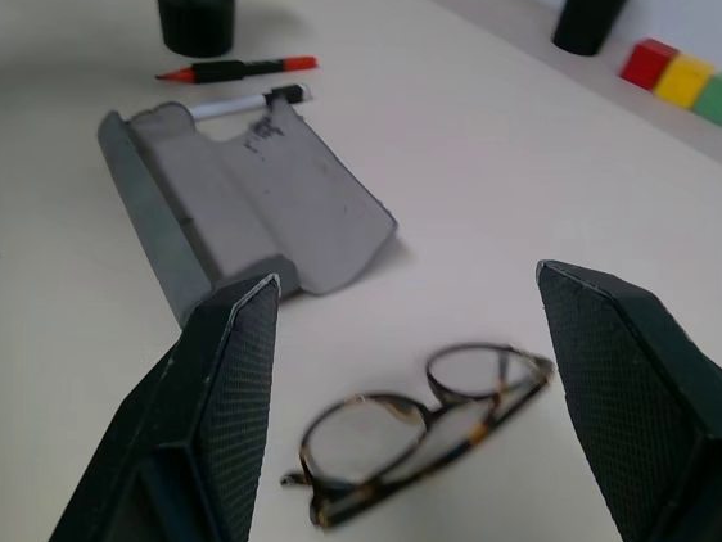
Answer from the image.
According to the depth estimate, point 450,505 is 7.7 in from the camera.
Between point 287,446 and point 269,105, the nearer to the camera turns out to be point 287,446.
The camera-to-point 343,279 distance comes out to 10.2 in.
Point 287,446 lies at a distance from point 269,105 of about 10.2 in.
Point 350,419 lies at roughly 8.4 in from the camera.
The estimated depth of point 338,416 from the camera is 8.4 in.
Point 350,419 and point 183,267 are 4.0 in apart.
